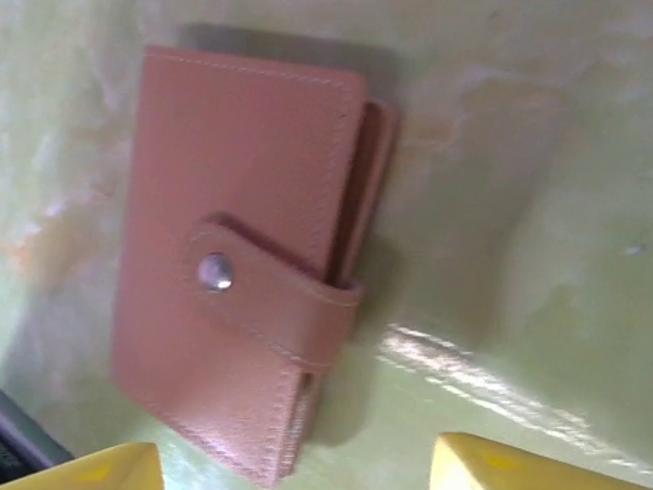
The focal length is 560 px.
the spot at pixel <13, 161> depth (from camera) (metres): 0.229
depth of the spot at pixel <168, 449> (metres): 0.191
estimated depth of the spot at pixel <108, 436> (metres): 0.212
